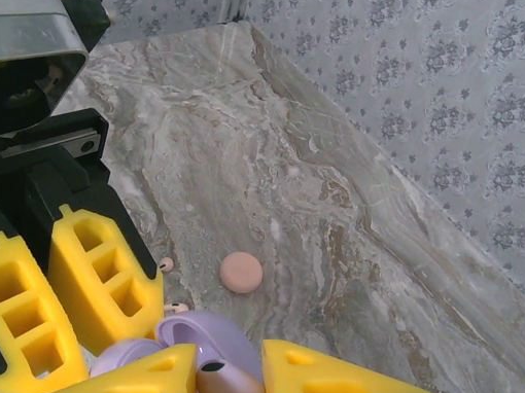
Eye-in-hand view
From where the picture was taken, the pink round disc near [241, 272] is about 45.7cm away.
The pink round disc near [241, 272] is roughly 4.8cm across.
